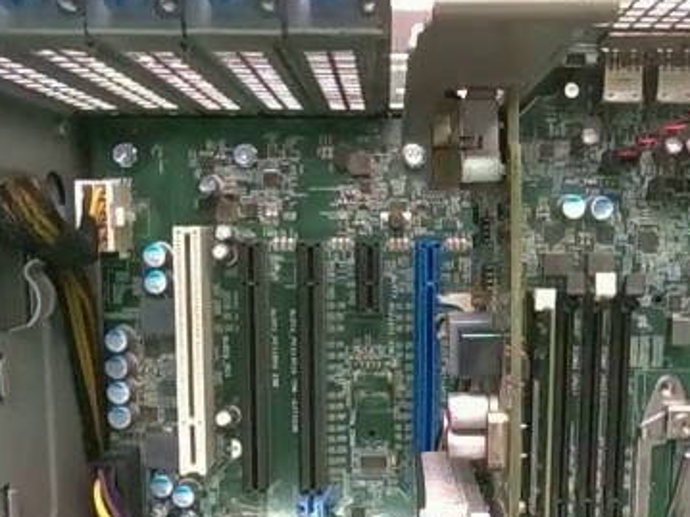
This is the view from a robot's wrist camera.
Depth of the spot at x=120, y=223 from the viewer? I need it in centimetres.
25.5
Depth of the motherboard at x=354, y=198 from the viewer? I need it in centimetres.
27.0
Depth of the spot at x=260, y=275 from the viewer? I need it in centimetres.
26.8
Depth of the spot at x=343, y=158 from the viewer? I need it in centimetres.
26.9
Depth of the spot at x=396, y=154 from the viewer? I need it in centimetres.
26.9
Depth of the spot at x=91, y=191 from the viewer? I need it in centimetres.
25.0
